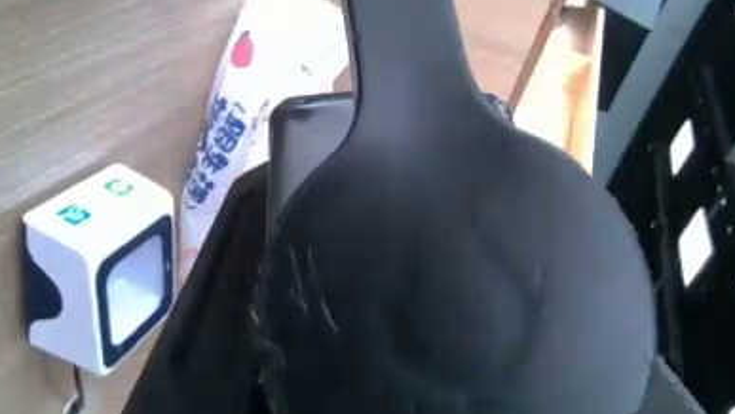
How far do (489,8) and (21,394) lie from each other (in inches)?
27.27

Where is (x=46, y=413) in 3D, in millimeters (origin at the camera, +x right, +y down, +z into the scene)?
(-252, 161, 463)

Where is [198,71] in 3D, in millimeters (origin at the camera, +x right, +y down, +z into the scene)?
(-132, -106, 476)

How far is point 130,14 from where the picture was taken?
0.361 metres

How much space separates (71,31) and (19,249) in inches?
5.20

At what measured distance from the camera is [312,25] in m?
0.486

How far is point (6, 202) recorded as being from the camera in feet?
1.059

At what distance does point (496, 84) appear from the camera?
34.37 inches

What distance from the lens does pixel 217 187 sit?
0.533 meters

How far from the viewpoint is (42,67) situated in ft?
1.010

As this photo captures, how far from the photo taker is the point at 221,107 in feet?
1.692

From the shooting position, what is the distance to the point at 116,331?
39.3 centimetres

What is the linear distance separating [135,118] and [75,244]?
109 mm

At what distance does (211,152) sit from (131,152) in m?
0.102

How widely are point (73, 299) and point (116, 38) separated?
15.9 centimetres

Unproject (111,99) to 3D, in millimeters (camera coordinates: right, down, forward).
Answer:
(-161, -67, 378)

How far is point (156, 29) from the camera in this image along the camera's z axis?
1.297 feet
